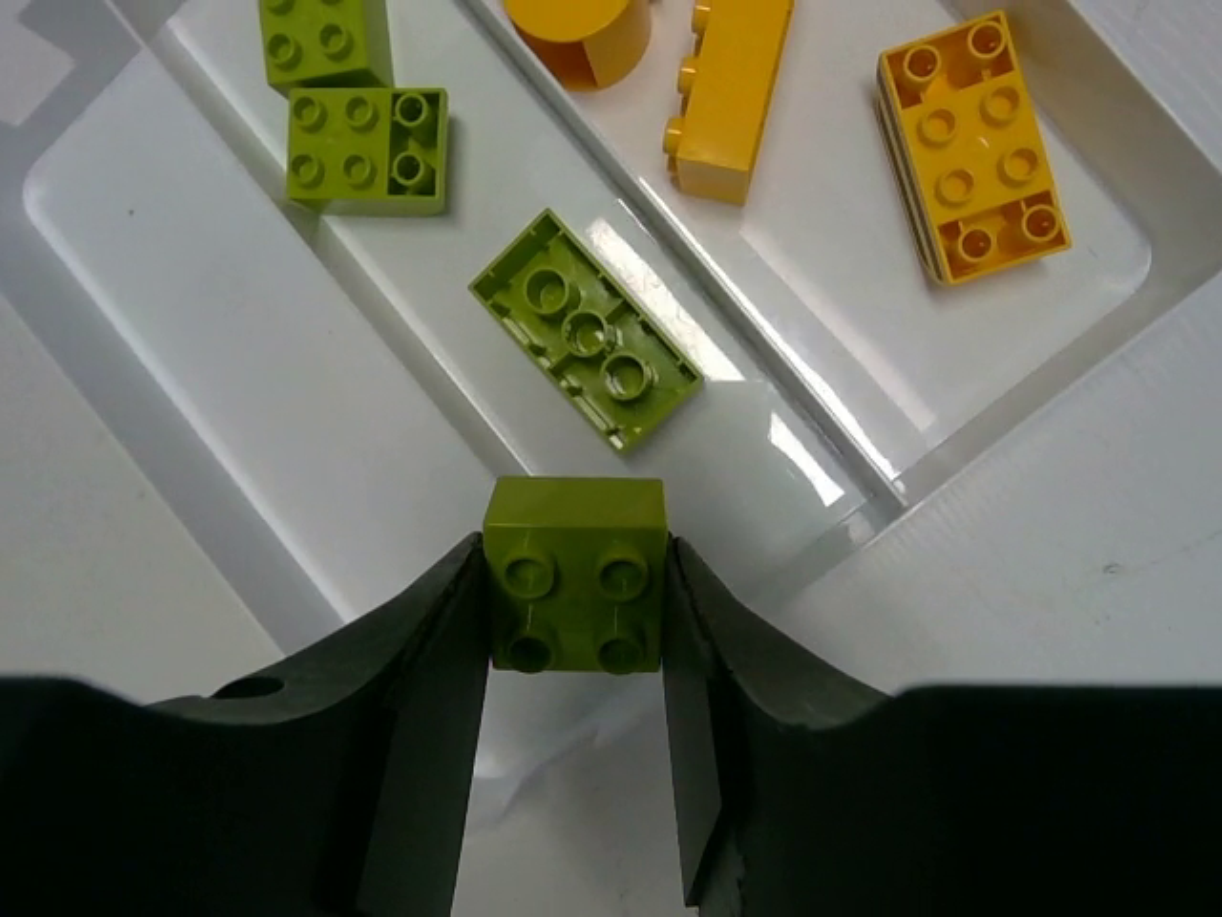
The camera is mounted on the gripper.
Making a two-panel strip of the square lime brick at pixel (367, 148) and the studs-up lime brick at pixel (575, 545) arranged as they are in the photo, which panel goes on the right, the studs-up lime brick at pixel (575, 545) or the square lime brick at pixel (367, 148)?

the studs-up lime brick

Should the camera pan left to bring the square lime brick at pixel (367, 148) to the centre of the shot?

yes

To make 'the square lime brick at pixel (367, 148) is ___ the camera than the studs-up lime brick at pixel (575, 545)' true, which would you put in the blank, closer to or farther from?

farther from

